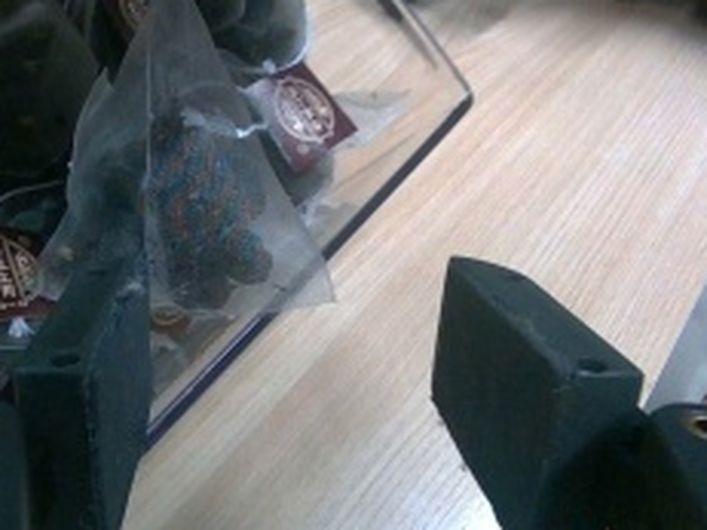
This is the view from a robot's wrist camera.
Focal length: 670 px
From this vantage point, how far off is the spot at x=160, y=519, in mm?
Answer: 153 millimetres.
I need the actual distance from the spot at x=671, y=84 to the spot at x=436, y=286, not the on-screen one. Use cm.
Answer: 17.1 centimetres.
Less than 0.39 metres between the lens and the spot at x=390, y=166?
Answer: Yes.
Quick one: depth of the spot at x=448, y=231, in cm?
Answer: 23.4 centimetres.
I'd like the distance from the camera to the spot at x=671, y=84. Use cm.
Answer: 31.8 centimetres.
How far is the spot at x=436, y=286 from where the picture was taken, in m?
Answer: 0.217 metres.
